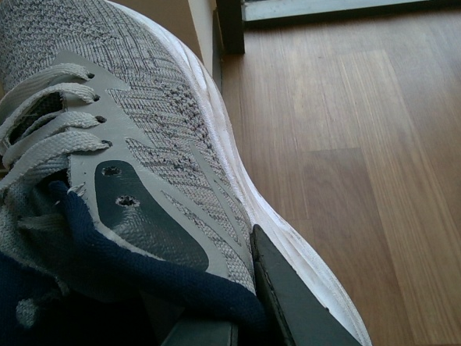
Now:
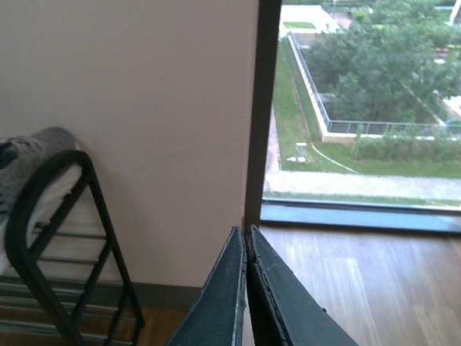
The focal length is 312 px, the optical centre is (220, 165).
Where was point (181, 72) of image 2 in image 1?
out of view
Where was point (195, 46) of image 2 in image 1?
out of view
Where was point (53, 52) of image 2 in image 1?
out of view
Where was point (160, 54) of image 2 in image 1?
out of view
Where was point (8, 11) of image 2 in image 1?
out of view
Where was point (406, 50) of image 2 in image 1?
out of view
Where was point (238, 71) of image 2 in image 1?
out of view
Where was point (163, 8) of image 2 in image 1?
out of view
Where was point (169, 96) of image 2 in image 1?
out of view
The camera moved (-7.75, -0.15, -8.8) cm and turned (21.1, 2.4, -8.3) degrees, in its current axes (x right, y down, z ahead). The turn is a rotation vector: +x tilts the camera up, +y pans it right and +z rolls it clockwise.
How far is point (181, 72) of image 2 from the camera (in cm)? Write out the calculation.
Match in image 1: out of view, so can't triangulate
Depth by eye ≈ 45.0 cm
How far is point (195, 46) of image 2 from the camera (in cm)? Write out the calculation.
Match in image 1: out of view, so can't triangulate
Depth by eye ≈ 42.7 cm
